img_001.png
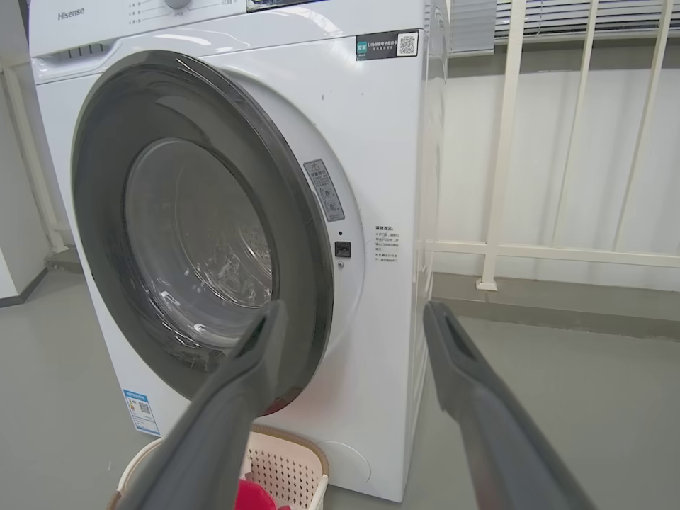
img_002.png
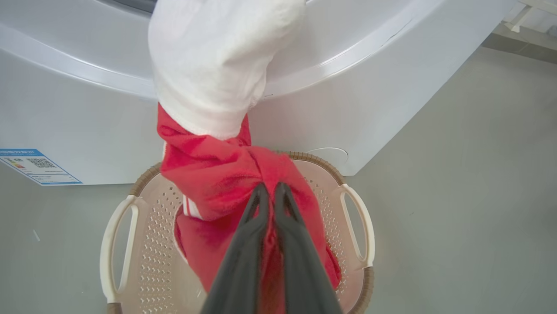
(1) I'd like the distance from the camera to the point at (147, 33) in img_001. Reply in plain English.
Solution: The depth of the point at (147, 33) in img_001 is 0.458 metres.
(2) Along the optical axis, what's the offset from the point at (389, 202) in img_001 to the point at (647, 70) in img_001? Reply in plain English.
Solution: The additional distance from the camera to the point at (647, 70) in img_001, beyond the point at (389, 202) in img_001, is 0.684 metres.
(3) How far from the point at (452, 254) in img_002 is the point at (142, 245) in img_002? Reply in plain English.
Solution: distance from the point at (142, 245) in img_002 to the point at (452, 254) in img_002 is roughly 0.640 metres
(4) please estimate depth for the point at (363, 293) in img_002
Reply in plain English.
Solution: The distance between the lens and the point at (363, 293) in img_002 is 0.263 metres.
